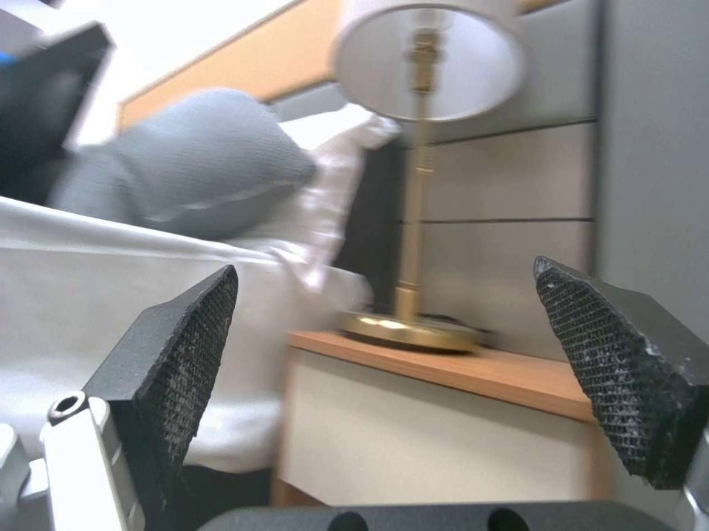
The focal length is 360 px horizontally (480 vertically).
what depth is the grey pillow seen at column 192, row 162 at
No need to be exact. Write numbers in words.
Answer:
twenty-two inches
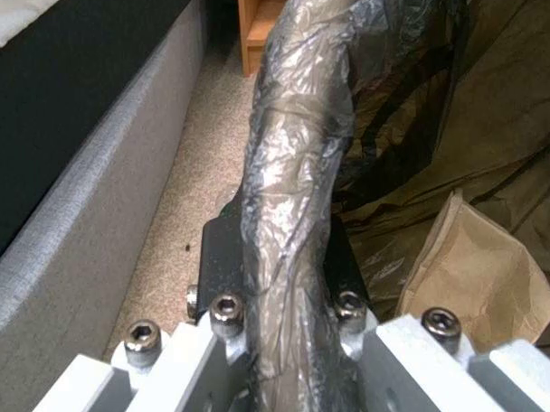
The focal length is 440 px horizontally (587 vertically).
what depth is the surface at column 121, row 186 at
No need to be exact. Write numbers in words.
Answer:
twenty-one inches
